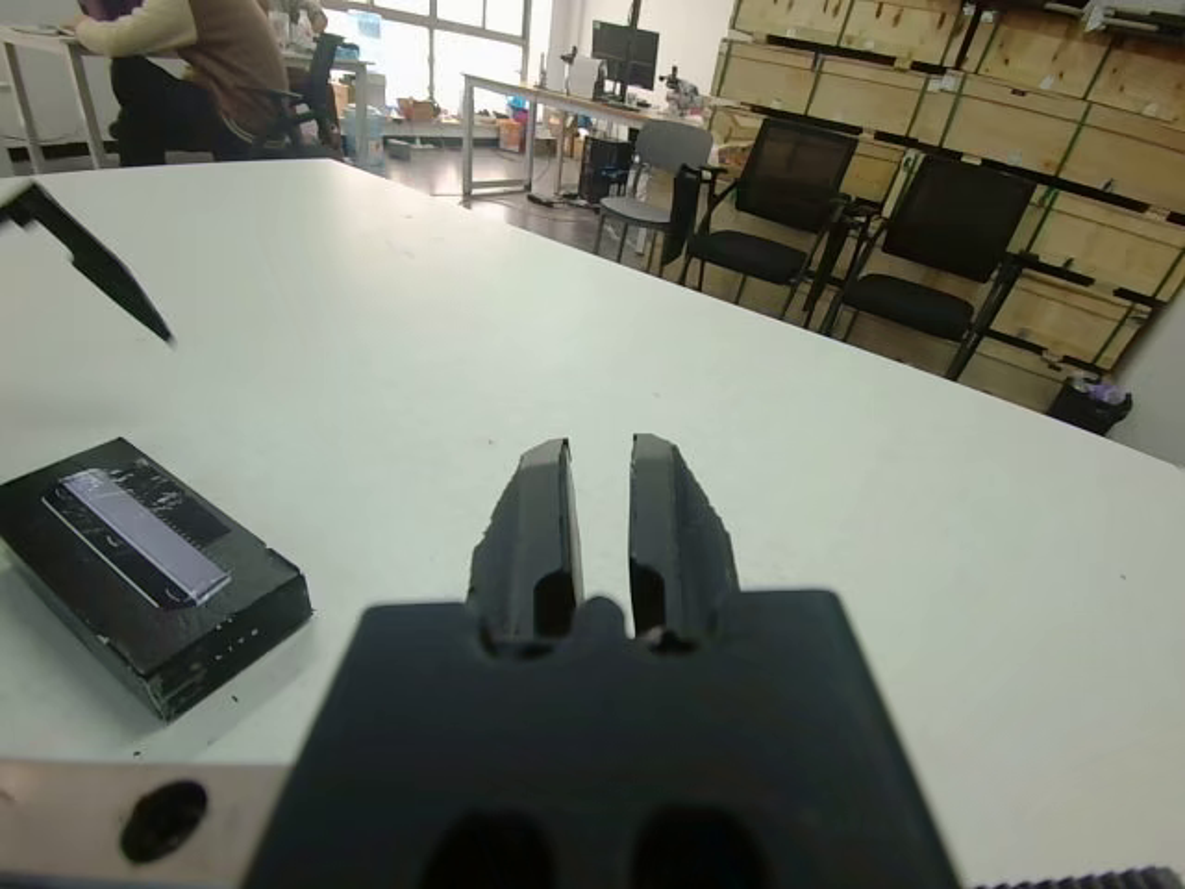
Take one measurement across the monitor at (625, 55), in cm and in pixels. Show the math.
Physical span ≈ 41.6 cm
Endpoints: (593, 49), (655, 61)
Apparent span = sqrt((655 - 593)^2 + (61 - 49)^2) = 63 px
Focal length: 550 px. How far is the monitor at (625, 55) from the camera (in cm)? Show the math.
Depth = focal length * physical span / apparent span = 550 * 41.6 / 63 = 363.2 cm
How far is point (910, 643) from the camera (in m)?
0.253
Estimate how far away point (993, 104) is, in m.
1.989
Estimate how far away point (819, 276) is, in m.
2.197
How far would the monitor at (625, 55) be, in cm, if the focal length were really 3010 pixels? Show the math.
Depth = focal length * physical span / apparent span = 3010 * 41.6 / 63 = 1987.6 cm
